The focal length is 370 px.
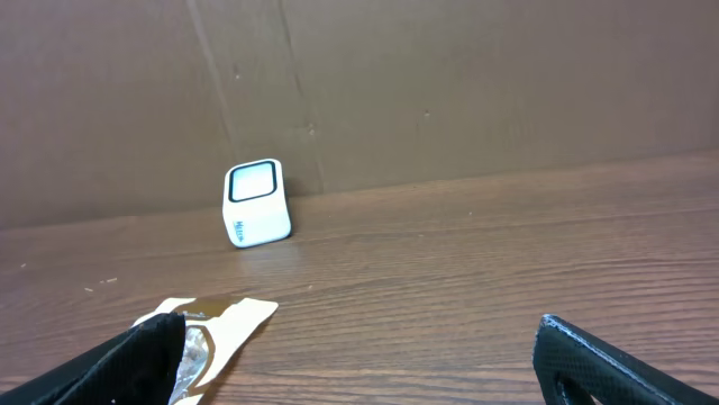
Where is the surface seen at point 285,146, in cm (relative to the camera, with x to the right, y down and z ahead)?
(-12.4, -9.6, 64.5)

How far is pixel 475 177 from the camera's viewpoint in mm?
617

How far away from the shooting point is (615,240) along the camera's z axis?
1.318 ft

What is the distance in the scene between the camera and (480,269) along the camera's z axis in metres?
0.40

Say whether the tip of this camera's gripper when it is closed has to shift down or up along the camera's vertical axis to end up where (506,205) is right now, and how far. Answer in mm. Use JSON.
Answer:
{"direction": "up", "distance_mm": 29}

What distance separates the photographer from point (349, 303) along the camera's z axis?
0.39m

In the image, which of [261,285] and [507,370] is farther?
[261,285]

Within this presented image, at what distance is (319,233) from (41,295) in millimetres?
405

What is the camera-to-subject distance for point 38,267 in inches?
23.42

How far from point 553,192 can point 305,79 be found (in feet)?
1.37

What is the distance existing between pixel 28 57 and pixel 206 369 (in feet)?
2.19

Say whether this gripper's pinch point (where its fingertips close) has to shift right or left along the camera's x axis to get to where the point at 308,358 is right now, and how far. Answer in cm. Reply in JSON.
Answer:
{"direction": "left", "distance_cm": 4.3}

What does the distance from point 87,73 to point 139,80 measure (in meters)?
0.10

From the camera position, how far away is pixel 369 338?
0.34m

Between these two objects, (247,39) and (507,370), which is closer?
(507,370)

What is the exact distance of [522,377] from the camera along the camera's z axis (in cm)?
27.5

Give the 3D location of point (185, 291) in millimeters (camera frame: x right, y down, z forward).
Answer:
(-216, 115, 459)

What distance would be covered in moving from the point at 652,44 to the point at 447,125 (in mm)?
297

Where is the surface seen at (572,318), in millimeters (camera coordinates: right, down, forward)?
(189, 103, 317)

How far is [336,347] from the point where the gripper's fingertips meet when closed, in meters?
0.26

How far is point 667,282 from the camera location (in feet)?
1.09

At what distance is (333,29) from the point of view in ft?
1.82

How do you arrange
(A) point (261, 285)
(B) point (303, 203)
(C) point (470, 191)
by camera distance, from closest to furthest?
(A) point (261, 285)
(C) point (470, 191)
(B) point (303, 203)

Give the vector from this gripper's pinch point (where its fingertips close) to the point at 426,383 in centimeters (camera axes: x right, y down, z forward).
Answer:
(5.5, 10.8, 19.1)

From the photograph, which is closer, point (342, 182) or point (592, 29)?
point (592, 29)

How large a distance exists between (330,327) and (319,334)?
0.01 metres

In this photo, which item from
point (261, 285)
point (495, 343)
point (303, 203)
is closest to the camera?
point (495, 343)
